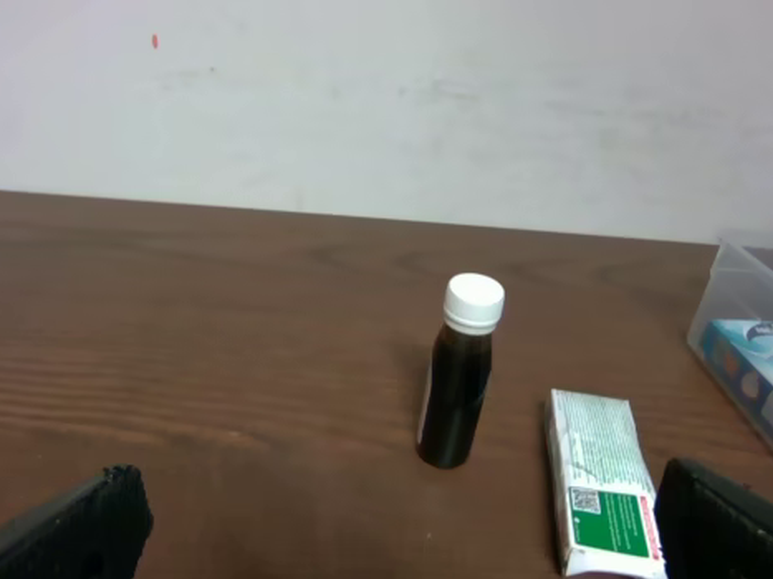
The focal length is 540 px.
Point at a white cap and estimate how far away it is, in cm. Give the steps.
Location: (475, 290)
Endpoints: (466, 333), (480, 276)
Size in pixels = √((480 - 466)² + (333 - 276)²) = 59 px
True size ≈ 3.1 cm
Distance from the camera = focal length · true size / size in pixels = 540 · 3.1 / 59 = 28.4 cm
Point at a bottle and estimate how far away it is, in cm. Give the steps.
Location: (460, 364)
Endpoints: (431, 365), (489, 377)
Size in pixels = √((489 - 431)² + (377 - 365)²) = 59 px
True size ≈ 3.2 cm
Distance from the camera = focal length · true size / size in pixels = 540 · 3.2 / 59 = 29.3 cm
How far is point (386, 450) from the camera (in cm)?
32.1
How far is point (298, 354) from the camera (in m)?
0.392
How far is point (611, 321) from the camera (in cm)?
47.3
